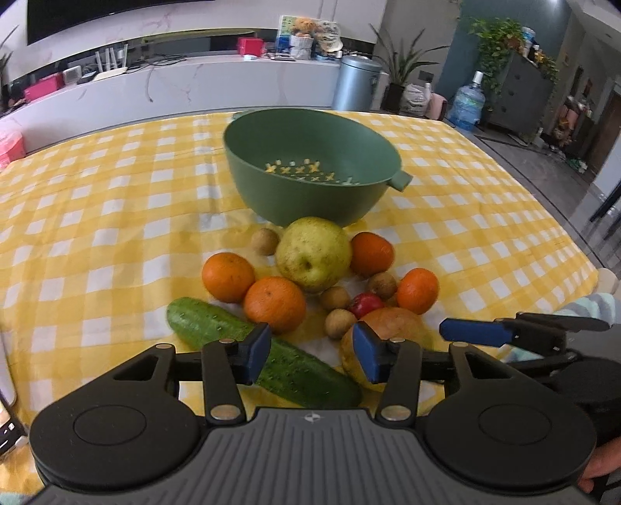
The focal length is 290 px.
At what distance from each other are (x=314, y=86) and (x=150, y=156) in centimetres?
154.3

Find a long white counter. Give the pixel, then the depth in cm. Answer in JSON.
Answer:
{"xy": [194, 86], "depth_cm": 130.8}

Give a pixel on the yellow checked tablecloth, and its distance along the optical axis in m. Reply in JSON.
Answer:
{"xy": [97, 218], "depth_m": 0.272}

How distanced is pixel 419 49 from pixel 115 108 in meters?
2.143

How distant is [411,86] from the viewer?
1882 millimetres

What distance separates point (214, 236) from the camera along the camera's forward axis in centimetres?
28.3

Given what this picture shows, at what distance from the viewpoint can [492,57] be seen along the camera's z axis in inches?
69.69

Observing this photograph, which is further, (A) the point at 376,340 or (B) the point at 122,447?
(A) the point at 376,340

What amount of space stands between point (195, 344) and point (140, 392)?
0.430ft

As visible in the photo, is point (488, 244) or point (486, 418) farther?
point (488, 244)

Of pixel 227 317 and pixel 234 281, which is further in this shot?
pixel 234 281

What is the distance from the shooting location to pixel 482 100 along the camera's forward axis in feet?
6.290

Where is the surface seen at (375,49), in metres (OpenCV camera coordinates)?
(0.477, -1.568, 1.717)

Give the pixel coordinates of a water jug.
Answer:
[468, 103]

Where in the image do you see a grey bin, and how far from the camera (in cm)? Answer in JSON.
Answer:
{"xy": [359, 82], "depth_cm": 142.8}

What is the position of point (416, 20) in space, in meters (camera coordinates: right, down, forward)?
(0.811, -1.852, 1.563)

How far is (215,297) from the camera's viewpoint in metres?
0.221

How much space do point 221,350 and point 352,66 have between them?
1734mm

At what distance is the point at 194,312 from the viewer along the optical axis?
0.190m

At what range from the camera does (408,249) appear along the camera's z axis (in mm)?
319

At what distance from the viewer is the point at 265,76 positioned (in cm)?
143.0

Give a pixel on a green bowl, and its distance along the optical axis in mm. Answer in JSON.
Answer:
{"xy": [311, 163], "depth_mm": 395}
